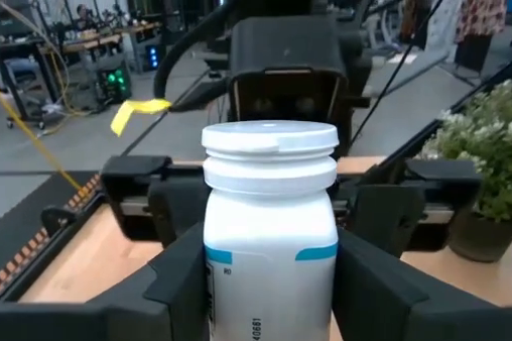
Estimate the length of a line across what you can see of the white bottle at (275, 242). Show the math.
Actual size ~ 3.4 cm
Edge pixels: (205, 242), (337, 242)
Size in pixels = 337 - 205 = 132 px
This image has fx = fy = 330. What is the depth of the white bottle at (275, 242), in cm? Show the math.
Distance from the camera = focal length * actual size / size in pixels = 330 * 3.4 / 132 = 8.5 cm
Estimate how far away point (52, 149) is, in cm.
340.5
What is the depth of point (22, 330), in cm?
3.5
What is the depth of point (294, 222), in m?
0.079
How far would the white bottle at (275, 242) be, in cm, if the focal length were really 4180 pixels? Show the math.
Distance from the camera = focal length * actual size / size in pixels = 4180 * 3.4 / 132 = 107.7 cm
